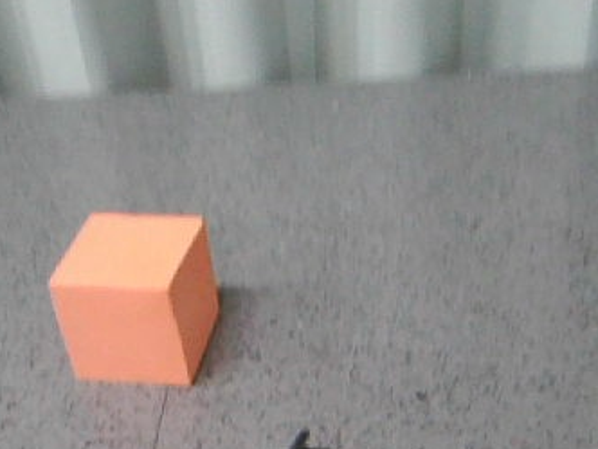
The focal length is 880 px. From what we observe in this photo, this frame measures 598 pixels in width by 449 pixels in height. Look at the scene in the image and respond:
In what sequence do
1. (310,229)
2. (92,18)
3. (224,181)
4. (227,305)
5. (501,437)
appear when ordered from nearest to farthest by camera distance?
1. (501,437)
2. (227,305)
3. (310,229)
4. (224,181)
5. (92,18)

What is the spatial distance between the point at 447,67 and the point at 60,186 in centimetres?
33.3

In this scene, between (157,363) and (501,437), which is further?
(157,363)

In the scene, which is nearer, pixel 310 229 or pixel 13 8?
pixel 310 229

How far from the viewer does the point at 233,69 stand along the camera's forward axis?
70.9 centimetres

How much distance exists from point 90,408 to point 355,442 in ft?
0.43

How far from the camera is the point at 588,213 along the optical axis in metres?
0.52

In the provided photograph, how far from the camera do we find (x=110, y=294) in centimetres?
40.5

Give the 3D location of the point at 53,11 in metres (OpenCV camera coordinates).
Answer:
(-0.183, -0.157, 0.667)

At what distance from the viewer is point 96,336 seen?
1.381 feet

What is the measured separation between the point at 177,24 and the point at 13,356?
33.4 cm

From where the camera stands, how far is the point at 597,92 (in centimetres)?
65.3

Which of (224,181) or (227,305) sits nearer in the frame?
(227,305)

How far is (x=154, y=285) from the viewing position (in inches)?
15.79

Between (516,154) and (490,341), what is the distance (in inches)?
7.52

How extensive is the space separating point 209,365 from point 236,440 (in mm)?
55

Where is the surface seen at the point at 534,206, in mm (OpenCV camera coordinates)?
(141, -10, 533)

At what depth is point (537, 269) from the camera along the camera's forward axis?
48.2 centimetres

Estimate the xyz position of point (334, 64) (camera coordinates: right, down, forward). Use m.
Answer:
(0.028, -0.129, 0.724)

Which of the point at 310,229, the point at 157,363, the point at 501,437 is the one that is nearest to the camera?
the point at 501,437

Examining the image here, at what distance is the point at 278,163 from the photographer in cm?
60.6

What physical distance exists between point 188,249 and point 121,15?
1.088 ft

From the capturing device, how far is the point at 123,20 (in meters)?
0.70
